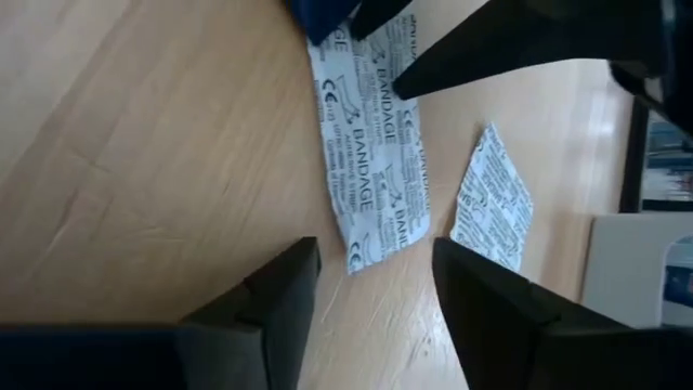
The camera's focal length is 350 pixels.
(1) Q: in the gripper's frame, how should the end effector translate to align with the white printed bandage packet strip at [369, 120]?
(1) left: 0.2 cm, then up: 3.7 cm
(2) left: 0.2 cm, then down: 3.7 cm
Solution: 1
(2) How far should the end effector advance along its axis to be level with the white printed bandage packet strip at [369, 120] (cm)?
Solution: 2.3 cm.
